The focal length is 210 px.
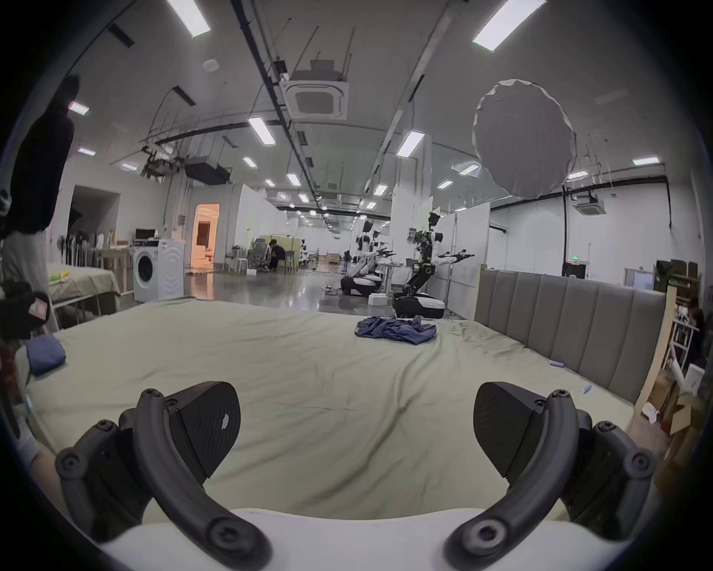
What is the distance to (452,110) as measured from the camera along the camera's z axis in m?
4.110

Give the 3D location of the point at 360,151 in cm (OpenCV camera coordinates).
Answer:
(13.5, -497.5, 681.4)

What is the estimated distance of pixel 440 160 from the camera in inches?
261.88

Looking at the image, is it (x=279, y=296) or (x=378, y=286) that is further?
(x=378, y=286)

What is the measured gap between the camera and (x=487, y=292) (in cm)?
113.1

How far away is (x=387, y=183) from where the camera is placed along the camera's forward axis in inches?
279.98

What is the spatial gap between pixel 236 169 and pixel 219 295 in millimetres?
6140

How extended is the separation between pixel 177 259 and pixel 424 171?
688.4 cm

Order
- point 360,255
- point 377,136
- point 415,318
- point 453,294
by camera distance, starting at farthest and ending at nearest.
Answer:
point 377,136 → point 360,255 → point 453,294 → point 415,318

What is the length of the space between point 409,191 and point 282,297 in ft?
16.833

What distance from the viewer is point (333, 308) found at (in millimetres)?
3229

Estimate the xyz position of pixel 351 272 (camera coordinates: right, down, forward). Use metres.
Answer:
(-0.110, -0.274, 4.386)

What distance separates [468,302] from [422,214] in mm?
2295

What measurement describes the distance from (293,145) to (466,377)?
631.1cm

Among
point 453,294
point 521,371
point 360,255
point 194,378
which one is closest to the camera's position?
point 194,378

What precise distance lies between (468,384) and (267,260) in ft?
23.355

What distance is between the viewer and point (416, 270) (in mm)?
2833

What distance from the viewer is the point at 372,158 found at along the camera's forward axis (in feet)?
23.296

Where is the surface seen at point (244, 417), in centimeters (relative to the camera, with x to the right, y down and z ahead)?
(-21.0, 24.6, 31.0)

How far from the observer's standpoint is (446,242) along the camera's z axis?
3770 millimetres

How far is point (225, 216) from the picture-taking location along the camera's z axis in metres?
6.277

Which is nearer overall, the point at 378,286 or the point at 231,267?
the point at 378,286

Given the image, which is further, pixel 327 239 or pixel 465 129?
pixel 327 239
